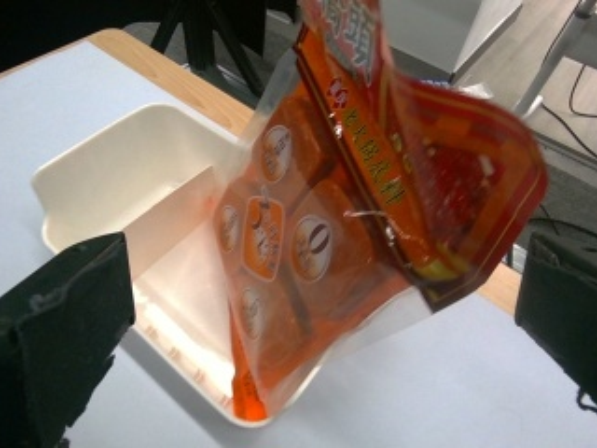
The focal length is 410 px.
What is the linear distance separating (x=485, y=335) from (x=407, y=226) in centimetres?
20.9

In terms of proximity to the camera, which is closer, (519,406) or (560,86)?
(519,406)

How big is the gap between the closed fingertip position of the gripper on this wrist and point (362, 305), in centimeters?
9.2

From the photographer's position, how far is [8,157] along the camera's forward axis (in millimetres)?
405

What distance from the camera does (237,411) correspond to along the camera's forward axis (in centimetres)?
27.0

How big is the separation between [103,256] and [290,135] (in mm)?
173

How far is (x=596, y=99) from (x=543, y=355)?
5.740ft

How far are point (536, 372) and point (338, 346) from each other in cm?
19.9

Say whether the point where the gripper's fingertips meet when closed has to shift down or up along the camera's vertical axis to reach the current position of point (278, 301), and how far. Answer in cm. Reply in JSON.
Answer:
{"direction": "down", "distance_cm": 3.9}

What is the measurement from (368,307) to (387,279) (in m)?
0.020

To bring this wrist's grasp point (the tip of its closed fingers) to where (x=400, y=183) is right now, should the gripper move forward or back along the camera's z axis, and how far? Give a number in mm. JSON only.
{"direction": "forward", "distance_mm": 69}

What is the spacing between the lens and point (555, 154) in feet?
4.719

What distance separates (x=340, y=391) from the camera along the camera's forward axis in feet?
0.973

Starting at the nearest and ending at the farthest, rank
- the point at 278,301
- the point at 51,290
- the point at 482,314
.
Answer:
the point at 51,290, the point at 278,301, the point at 482,314

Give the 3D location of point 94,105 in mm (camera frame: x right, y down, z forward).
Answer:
(-237, -137, 462)

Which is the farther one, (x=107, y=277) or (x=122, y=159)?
(x=122, y=159)

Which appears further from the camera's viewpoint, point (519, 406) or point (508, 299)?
point (508, 299)

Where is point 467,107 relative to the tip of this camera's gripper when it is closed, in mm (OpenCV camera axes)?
(43, -41, 7)

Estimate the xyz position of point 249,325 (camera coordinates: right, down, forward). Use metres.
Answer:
(-0.033, 0.067, 0.267)

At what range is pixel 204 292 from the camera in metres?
0.331

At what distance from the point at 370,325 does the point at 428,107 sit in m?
0.113

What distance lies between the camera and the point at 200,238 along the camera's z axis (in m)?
0.360

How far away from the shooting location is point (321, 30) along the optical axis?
22.4cm

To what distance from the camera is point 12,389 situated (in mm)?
55

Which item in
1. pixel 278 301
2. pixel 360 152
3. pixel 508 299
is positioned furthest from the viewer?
pixel 508 299

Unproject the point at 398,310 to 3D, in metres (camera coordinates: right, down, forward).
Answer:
(0.045, 0.039, 0.183)

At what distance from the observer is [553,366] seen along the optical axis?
0.321 metres
